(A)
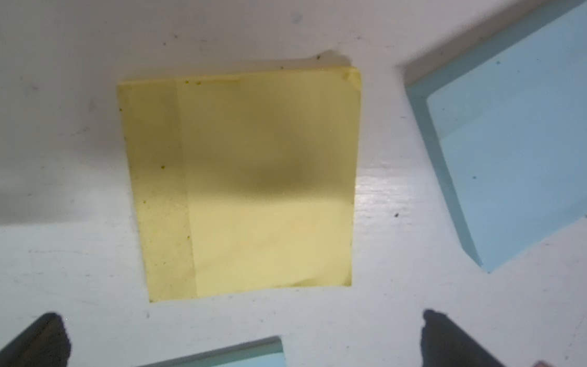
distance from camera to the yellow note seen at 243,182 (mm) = 124
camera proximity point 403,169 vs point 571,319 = point 403,169
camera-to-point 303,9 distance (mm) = 104
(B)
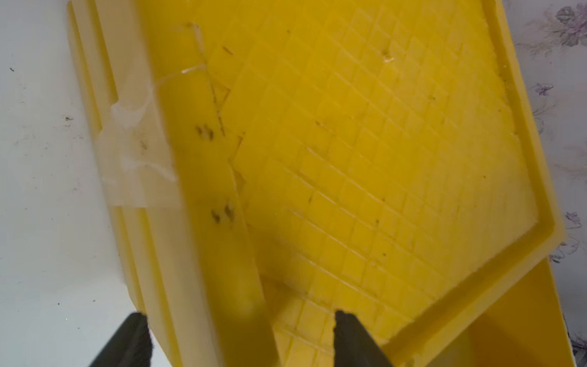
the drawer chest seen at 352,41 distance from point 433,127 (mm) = 51
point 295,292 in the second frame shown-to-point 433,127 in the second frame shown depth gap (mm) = 42
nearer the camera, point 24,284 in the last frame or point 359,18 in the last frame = point 359,18 in the last frame
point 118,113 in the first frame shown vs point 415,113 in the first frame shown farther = point 415,113 in the first frame shown
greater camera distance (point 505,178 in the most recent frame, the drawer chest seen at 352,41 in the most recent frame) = point 505,178 in the most recent frame
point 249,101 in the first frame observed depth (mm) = 112
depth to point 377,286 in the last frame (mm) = 132
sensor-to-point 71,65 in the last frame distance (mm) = 262
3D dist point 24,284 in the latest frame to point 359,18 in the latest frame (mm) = 280
